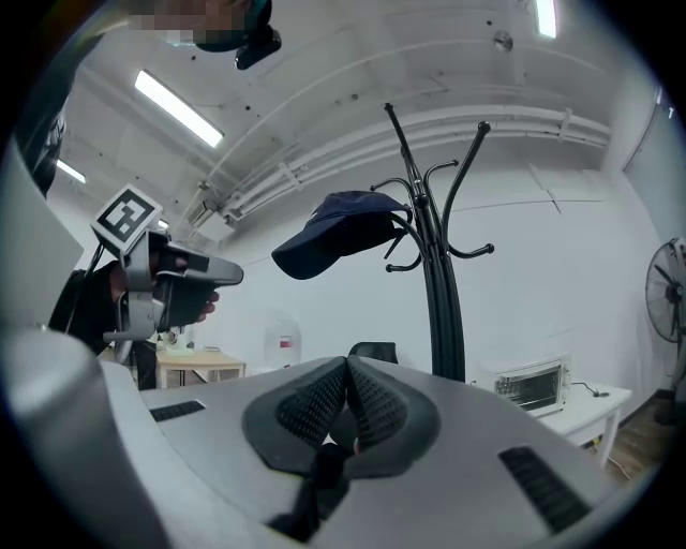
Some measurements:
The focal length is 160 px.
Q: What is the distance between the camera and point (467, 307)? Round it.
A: The camera is 37 in from point (467, 307).
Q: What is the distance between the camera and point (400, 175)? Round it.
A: The camera is 62 in from point (400, 175).
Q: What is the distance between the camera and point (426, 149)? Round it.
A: The camera is 60 in from point (426, 149).
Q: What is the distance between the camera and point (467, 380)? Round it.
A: The camera is 32 in from point (467, 380).
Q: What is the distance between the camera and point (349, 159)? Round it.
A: The camera is 55 in from point (349, 159).
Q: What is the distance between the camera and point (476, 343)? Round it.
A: The camera is 34 in from point (476, 343).
